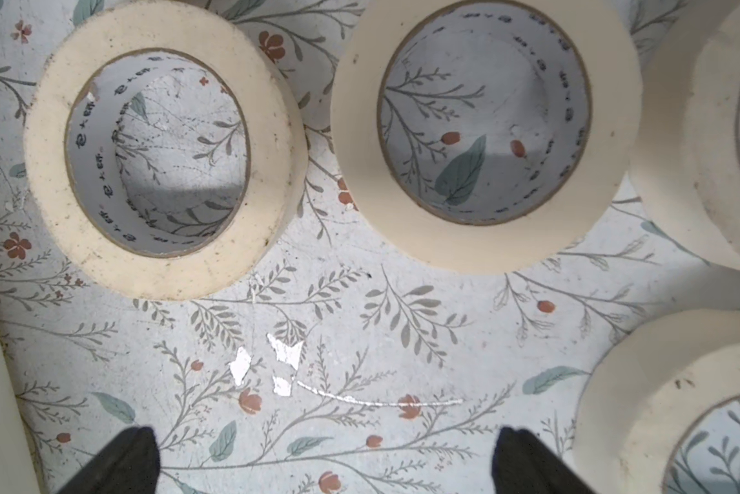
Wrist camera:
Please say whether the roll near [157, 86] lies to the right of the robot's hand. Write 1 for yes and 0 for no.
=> 0
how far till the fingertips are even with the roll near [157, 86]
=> Around 15.5 centimeters.
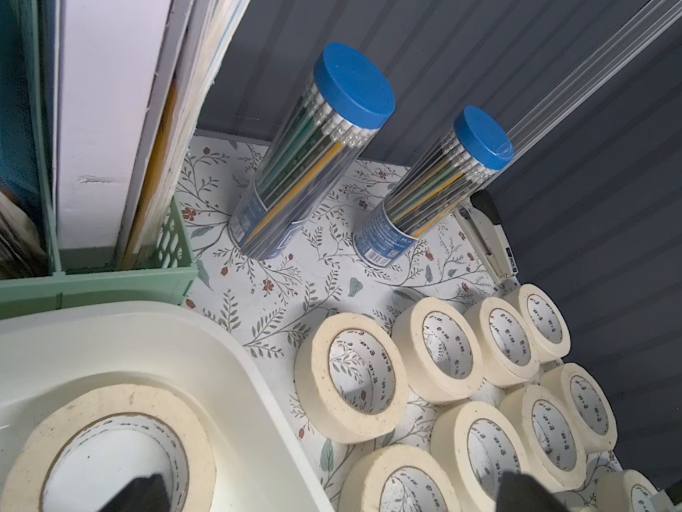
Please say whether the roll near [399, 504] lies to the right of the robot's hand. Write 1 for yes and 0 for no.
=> 1
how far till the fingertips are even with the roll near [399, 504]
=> Around 17.6 centimeters.
